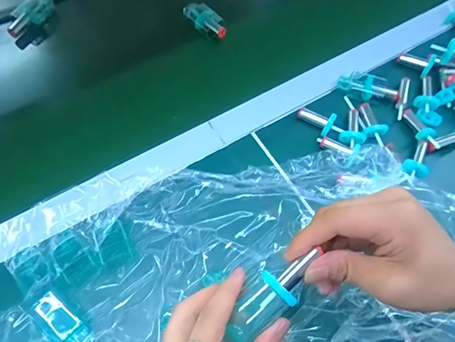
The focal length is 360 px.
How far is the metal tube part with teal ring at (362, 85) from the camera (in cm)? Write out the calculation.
Endpoints: (338, 78), (398, 96)
Real size ≈ 8.2 cm
Size in pixels = √((398 - 338)² + (96 - 78)²) = 63 px
Depth = focal length × real size / size in pixels = 360 × 8.2 / 63 = 46.9 cm
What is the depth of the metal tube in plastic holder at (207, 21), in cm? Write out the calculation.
Endpoints: (184, 6), (224, 37)
Real size ≈ 7.1 cm
Size in pixels = √((224 - 184)² + (37 - 6)²) = 51 px
Depth = focal length × real size / size in pixels = 360 × 7.1 / 51 = 50.1 cm
